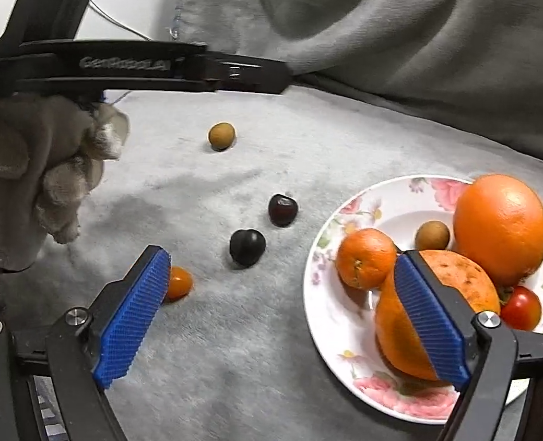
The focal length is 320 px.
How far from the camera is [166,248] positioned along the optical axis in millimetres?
253

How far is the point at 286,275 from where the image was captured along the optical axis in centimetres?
22.8

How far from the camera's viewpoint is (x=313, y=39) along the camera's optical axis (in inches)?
13.09

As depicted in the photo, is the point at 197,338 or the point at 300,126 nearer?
the point at 197,338

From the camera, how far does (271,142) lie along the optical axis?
32.3cm

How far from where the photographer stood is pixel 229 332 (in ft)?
0.67

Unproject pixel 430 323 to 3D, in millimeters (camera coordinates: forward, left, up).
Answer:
(89, -49, -34)

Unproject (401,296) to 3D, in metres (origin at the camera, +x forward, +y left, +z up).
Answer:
(0.115, -0.049, -0.031)

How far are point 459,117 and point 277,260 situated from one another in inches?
9.87

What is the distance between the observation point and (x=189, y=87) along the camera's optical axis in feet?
0.39

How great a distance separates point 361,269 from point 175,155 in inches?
9.42

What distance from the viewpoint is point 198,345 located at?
0.652ft

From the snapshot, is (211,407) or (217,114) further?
(217,114)

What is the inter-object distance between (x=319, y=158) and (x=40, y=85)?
9.80 inches

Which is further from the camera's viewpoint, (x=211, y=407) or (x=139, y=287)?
(x=211, y=407)

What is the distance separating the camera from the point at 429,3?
0.22 m

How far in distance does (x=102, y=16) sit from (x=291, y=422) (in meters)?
0.52

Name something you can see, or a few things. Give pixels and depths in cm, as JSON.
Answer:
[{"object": "flowered white plate", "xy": [323, 331], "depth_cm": 17.2}, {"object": "brown longan", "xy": [431, 236], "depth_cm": 20.3}, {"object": "mandarin", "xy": [365, 255], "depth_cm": 17.7}, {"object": "tomato", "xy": [520, 307], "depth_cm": 14.0}, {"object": "grey blanket-covered backrest", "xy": [433, 35], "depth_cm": 24.6}, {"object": "kumquat", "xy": [178, 282], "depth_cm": 21.7}]
